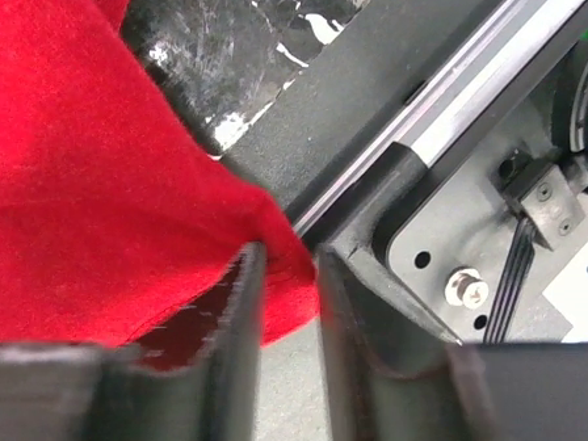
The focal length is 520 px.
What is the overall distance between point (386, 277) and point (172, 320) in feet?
0.317

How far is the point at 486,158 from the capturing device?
16.1cm

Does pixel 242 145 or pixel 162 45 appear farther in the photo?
pixel 242 145

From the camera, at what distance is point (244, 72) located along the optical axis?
0.447 ft

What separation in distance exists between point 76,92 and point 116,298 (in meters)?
0.055

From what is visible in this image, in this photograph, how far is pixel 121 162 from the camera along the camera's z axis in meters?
0.123

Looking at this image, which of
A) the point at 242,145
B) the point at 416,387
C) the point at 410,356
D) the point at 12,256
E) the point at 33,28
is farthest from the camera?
the point at 242,145

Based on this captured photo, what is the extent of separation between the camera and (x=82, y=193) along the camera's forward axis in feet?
0.412

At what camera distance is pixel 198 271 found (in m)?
0.141

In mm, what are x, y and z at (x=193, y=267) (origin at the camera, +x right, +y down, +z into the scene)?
(-27, 12, 141)

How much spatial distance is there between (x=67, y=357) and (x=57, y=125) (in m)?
0.091

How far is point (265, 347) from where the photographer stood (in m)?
0.167

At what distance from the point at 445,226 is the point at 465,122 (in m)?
0.035

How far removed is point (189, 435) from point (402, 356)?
30mm

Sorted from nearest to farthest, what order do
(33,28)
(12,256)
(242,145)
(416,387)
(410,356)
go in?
(416,387), (410,356), (33,28), (12,256), (242,145)

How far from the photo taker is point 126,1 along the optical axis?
119 mm

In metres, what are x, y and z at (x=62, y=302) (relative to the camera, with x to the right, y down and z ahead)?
(-0.059, 0.021, 0.133)

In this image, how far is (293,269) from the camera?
0.487 feet

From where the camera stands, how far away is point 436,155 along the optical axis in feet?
0.544

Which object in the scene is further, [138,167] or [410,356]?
[138,167]

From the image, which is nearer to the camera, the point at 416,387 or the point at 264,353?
the point at 416,387

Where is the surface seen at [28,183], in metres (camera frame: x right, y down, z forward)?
(-0.062, -0.009, 0.120)

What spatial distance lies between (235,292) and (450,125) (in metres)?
0.097
